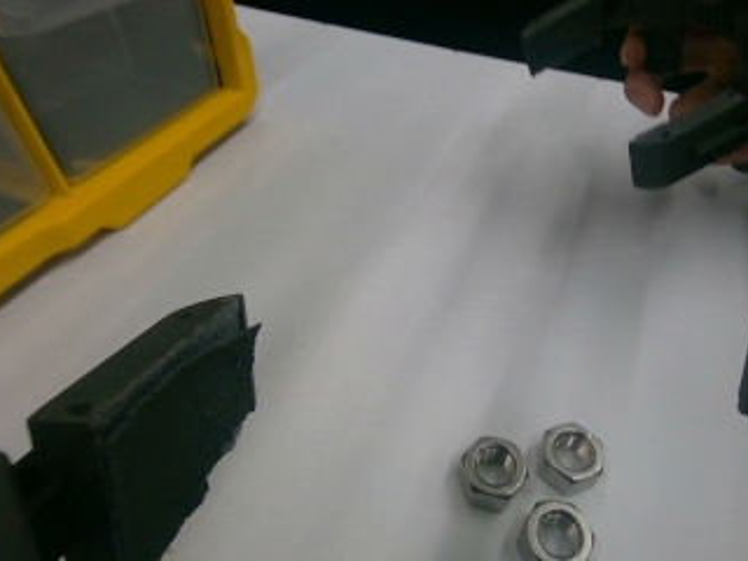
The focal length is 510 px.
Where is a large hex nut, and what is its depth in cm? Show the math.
Position in the image: (555, 538)
Edge pixels: (522, 530), (590, 530)
Apparent size = 590 - 522 = 68 px
Real size ~ 2.1 cm
Distance from the camera = focal length * real size / apparent size = 510 * 2.1 / 68 = 15.8 cm
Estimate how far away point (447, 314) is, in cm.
23.3
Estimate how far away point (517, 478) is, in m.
0.17
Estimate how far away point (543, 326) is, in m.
0.23
